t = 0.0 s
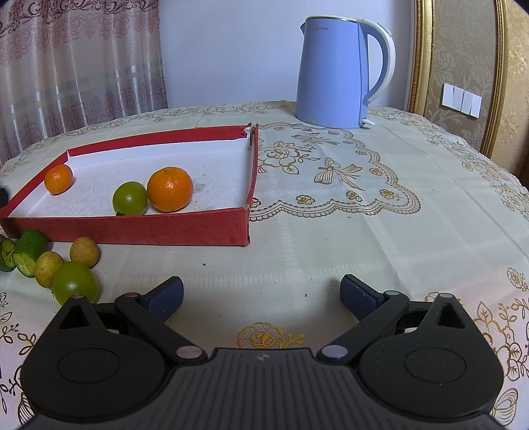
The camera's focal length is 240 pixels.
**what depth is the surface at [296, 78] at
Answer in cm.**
Around 94.5 centimetres

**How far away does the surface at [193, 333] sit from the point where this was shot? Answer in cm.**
Around 12.7 centimetres

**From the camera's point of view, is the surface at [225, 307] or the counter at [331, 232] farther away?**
The counter at [331, 232]

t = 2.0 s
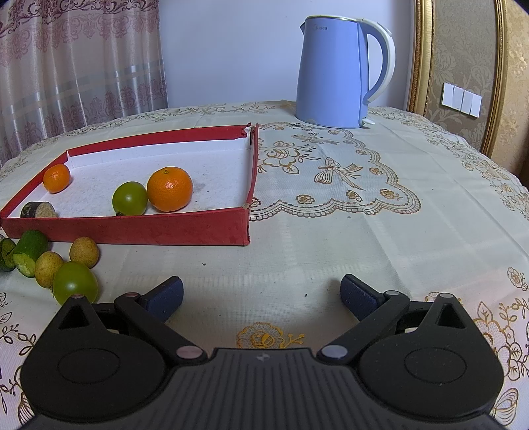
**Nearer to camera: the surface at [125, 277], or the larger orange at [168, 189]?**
The surface at [125, 277]

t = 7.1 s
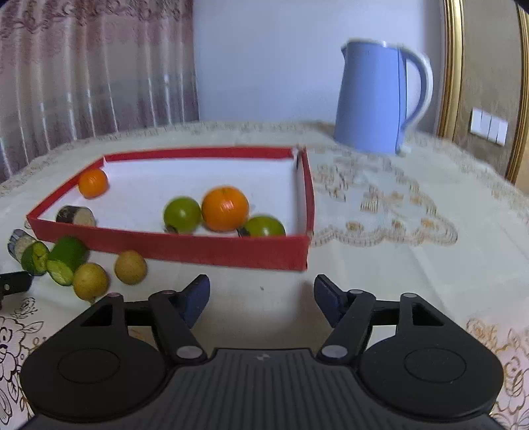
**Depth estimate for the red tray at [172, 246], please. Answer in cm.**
Around 17.6 centimetres

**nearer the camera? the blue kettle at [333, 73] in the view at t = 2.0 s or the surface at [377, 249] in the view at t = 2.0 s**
The surface at [377, 249] in the view at t = 2.0 s

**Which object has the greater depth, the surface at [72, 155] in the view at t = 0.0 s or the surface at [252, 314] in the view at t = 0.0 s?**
The surface at [72, 155] in the view at t = 0.0 s

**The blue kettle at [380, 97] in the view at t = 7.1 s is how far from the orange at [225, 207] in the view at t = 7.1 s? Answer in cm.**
Around 37.5 centimetres

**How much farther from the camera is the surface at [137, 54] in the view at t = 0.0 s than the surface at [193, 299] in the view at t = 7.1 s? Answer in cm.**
83.9 centimetres

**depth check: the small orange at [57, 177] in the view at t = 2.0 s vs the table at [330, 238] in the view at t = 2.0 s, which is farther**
The small orange

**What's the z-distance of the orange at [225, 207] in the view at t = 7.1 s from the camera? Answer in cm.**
Around 20.7 centimetres

